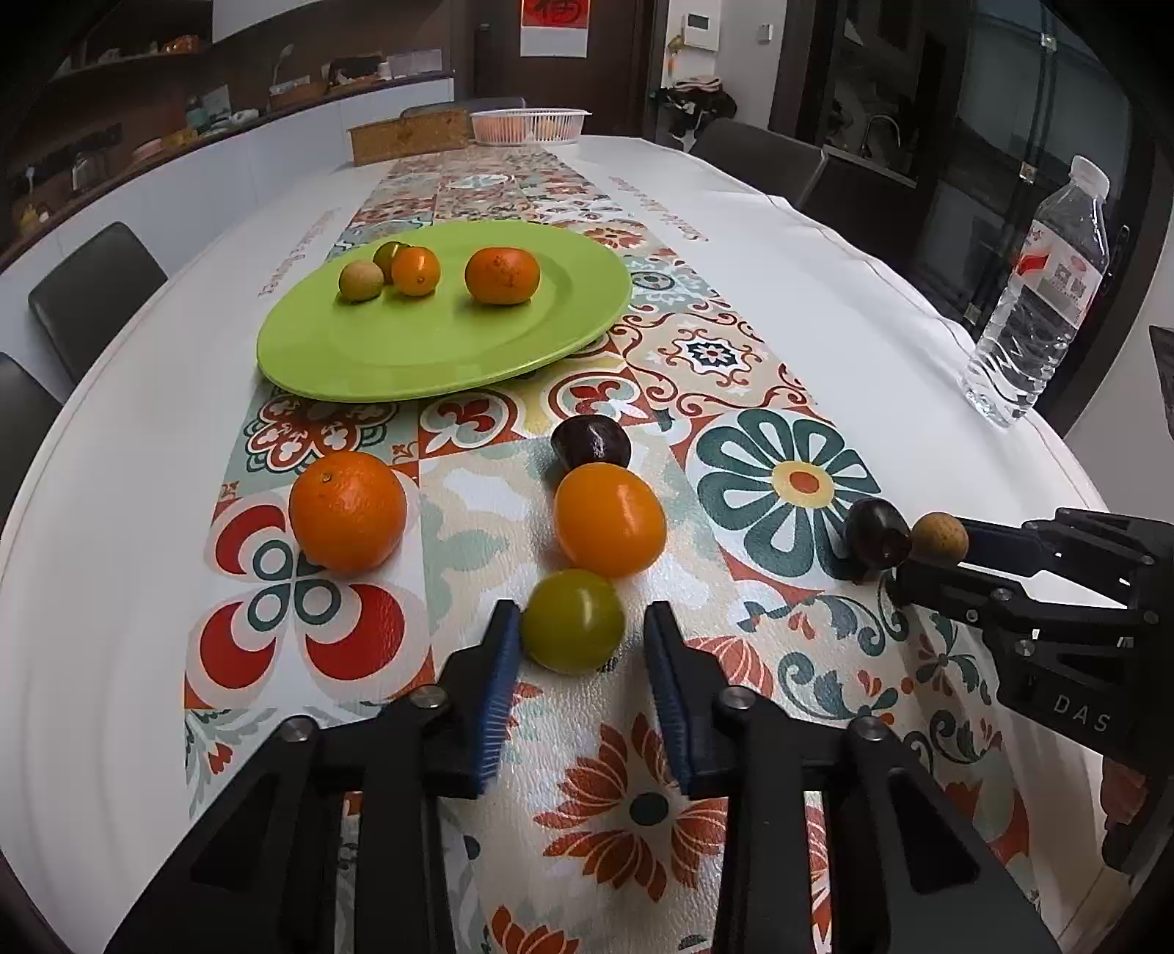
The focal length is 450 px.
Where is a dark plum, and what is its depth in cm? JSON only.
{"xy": [591, 439], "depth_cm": 14.9}
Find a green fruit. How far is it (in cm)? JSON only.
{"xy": [573, 621], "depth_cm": 10.9}
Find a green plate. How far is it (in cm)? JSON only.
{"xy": [439, 352], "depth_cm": 20.2}
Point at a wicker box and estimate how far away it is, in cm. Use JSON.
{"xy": [412, 139], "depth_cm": 65.9}
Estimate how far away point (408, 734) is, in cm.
6.7
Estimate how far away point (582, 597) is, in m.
0.111
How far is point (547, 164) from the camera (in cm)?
54.8
